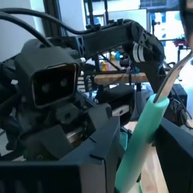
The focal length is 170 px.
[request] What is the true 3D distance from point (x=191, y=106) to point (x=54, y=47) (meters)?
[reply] 2.850
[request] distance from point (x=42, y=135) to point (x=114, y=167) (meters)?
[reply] 0.086
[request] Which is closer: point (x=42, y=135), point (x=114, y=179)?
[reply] point (x=114, y=179)
